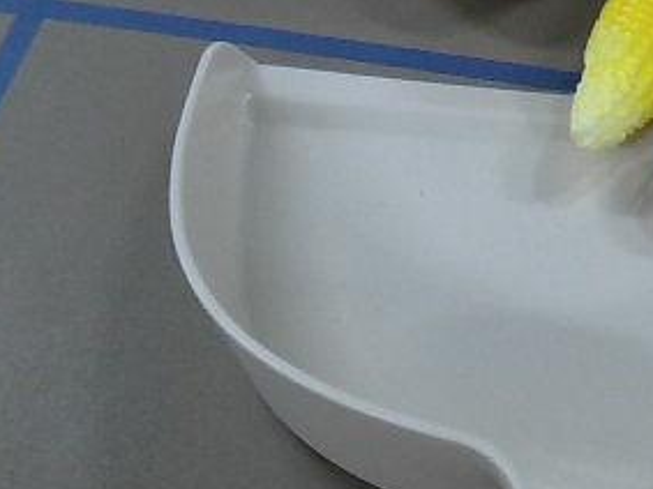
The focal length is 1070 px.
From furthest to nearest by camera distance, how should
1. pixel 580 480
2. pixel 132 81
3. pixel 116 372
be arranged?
1. pixel 132 81
2. pixel 116 372
3. pixel 580 480

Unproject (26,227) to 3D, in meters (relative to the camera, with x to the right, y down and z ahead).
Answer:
(-0.090, -0.005, 0.339)

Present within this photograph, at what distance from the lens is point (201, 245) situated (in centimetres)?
30.1

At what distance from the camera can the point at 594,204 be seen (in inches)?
12.90

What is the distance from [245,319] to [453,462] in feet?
0.329

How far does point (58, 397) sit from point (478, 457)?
13.6 centimetres

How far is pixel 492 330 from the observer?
305mm

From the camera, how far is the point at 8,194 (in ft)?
1.138

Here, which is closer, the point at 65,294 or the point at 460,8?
the point at 65,294

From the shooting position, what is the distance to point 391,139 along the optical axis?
0.347m

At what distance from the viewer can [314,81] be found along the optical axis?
36.2 cm

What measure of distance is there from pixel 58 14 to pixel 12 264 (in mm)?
106

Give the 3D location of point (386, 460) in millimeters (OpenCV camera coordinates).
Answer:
(14, 50, 247)

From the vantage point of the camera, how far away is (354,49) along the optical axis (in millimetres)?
376

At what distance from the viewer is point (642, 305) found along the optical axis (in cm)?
30.6

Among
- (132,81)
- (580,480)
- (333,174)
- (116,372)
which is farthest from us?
(132,81)

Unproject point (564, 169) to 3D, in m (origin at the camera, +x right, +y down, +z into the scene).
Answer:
(0.075, -0.024, 0.336)

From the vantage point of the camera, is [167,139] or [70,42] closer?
[167,139]

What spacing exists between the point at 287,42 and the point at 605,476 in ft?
0.618

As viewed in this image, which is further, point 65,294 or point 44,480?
point 65,294

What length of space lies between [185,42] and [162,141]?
0.149ft

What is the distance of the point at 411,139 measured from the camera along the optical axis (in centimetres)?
34.6

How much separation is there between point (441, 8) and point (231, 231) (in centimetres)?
12.3
